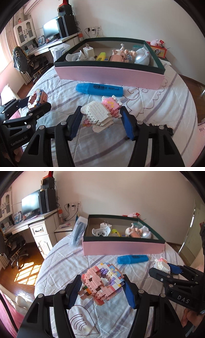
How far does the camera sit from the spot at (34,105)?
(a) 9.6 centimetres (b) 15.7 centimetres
(a)

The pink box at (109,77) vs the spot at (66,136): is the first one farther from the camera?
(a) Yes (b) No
(a)

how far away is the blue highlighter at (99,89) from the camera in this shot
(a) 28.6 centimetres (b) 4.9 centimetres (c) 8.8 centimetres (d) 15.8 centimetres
(d)

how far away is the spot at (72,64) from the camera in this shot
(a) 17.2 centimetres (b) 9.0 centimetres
(a)

